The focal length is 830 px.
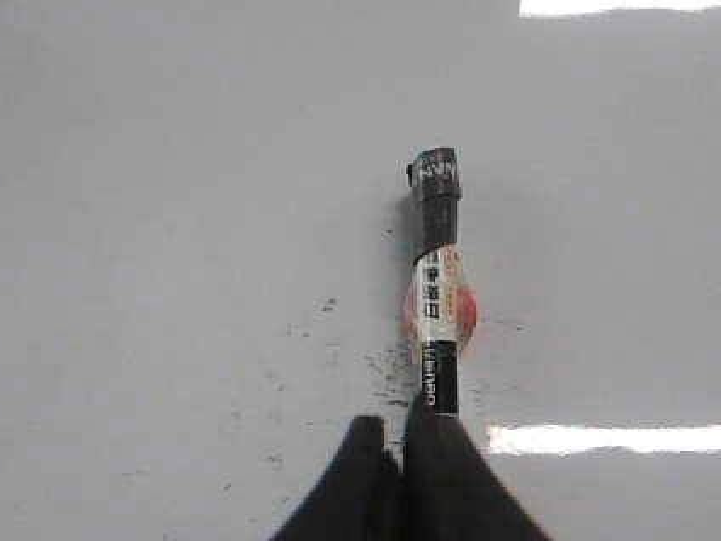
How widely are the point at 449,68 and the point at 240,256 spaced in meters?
0.126

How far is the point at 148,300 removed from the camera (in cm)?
36.2

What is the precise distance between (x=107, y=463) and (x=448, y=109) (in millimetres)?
208

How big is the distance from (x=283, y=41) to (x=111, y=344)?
15.6cm

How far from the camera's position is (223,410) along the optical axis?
1.132ft

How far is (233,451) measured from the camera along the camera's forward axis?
0.340m

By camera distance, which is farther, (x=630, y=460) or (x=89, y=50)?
(x=89, y=50)

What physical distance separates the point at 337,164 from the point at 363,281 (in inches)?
2.18

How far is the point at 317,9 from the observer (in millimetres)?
393

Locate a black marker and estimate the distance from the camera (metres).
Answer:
(439, 281), 0.254 metres

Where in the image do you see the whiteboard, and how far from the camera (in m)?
[68, 172], 0.383 m

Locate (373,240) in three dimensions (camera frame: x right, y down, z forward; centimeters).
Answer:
(0.6, -1.3, 35.9)

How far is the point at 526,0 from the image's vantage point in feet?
1.259

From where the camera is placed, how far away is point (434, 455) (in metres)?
0.106

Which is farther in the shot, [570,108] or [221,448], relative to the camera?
[570,108]

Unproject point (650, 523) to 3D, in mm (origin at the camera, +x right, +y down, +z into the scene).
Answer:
(113, 98, 318)

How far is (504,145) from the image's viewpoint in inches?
14.38

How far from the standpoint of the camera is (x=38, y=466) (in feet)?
1.137

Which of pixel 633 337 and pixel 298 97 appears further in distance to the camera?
pixel 298 97
